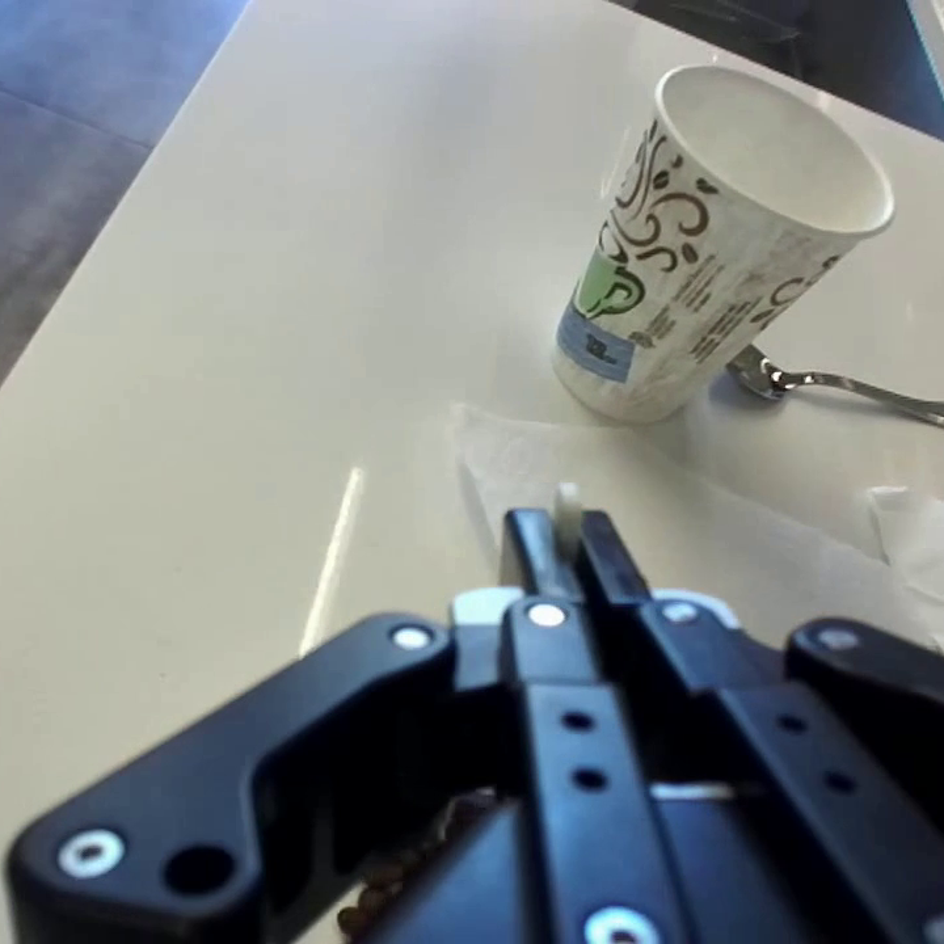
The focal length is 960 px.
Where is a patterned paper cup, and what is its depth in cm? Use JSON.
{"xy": [753, 198], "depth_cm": 29.0}
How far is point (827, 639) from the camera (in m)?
0.120
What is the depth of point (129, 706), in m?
0.259
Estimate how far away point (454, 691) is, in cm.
12.1
